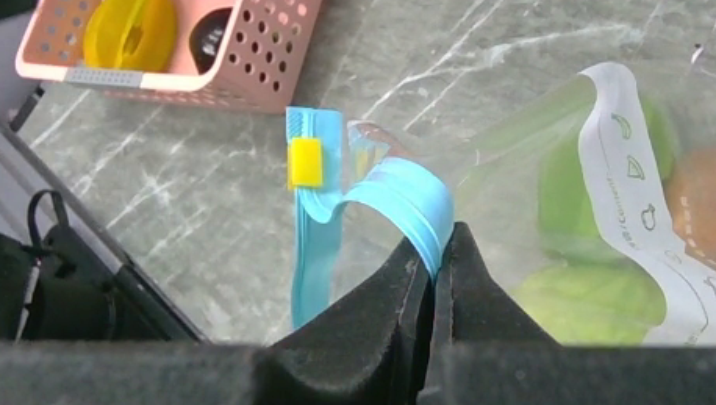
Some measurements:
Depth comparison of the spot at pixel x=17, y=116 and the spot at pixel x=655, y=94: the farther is the spot at pixel x=17, y=116.
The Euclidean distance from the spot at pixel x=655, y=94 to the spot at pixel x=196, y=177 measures 13 inches.
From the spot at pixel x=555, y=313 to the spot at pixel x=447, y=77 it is 8 inches.
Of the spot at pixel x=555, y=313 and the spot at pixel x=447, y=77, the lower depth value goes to the spot at pixel x=555, y=313.
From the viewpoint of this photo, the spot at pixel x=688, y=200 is 11 inches away.
